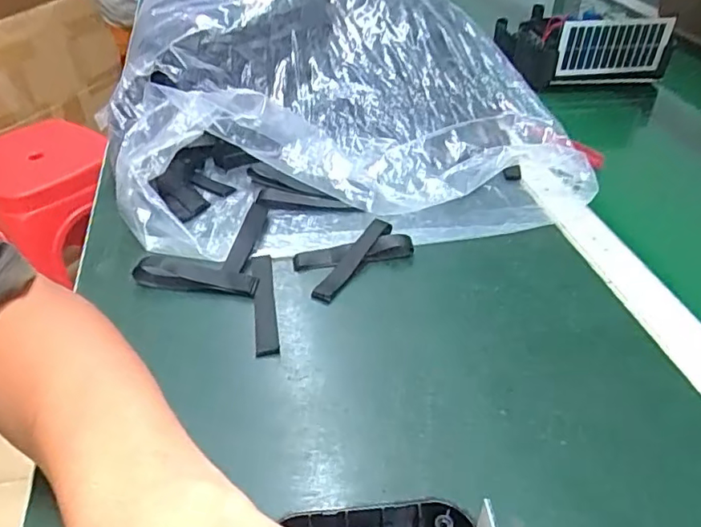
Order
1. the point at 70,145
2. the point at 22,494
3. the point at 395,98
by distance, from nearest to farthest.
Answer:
the point at 395,98
the point at 22,494
the point at 70,145

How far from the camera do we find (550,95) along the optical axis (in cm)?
74.7

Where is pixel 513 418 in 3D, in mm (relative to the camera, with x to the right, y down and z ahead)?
(99, 94, 346)

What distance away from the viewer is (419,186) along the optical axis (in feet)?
1.714

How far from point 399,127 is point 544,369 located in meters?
0.313

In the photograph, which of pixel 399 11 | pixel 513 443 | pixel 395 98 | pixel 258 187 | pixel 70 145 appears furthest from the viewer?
pixel 70 145

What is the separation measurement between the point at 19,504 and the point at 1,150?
0.738 meters

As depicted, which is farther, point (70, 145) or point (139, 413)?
point (70, 145)

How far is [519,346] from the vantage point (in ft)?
1.290

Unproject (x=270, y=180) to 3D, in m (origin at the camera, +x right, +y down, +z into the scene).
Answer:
(-0.076, -0.079, 0.544)

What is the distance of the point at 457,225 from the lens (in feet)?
1.636

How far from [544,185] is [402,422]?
1.004 ft

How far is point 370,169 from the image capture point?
0.544m

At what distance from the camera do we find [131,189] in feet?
1.627

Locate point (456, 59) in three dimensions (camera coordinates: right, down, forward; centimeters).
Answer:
(12.0, -23.0, 64.5)

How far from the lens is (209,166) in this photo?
580 mm

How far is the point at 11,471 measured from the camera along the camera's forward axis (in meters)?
1.130

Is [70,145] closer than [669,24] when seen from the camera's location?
No

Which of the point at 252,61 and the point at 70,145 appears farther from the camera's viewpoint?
the point at 70,145

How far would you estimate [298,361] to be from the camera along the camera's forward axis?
381 mm

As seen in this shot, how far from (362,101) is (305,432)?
404mm

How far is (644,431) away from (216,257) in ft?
1.082

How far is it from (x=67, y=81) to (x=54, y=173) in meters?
0.401
